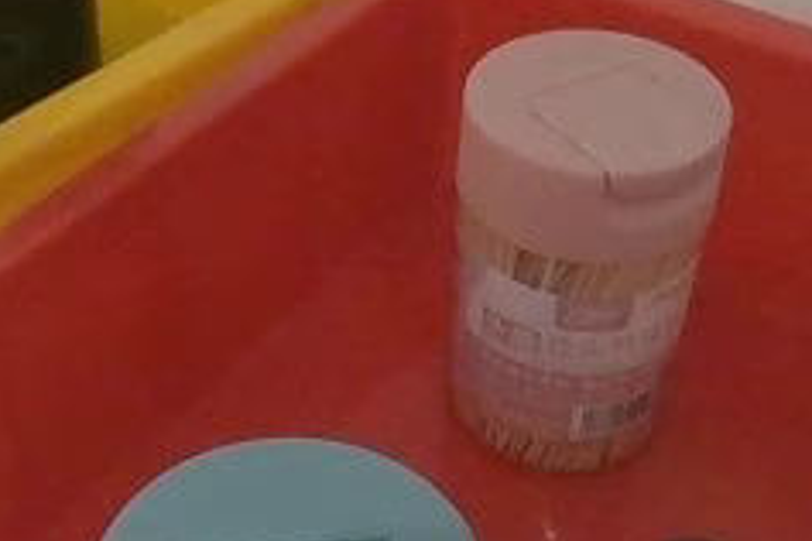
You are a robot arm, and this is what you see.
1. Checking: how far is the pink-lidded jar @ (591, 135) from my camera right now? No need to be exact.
around 24 cm
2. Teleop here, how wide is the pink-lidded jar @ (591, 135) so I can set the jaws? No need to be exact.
around 4 cm
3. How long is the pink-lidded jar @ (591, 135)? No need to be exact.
around 9 cm
